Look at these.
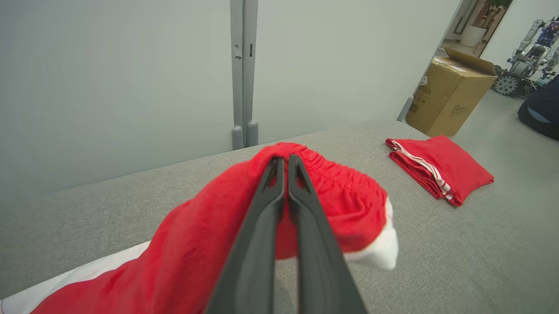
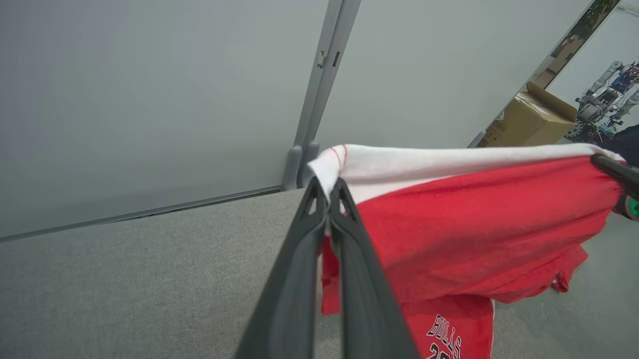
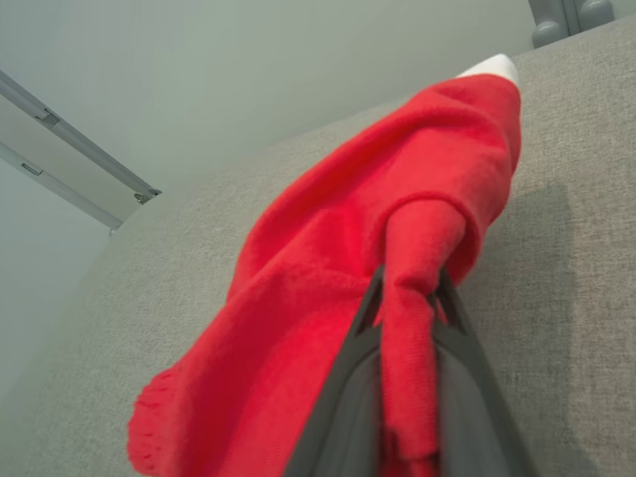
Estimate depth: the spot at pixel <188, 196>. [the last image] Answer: Roughly 42.3 centimeters
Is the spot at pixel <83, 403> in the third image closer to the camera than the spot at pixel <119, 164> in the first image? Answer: Yes
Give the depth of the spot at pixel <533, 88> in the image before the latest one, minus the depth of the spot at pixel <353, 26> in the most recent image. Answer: 48.3 centimeters
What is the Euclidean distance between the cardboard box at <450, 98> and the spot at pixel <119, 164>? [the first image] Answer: Roughly 123.2 centimeters
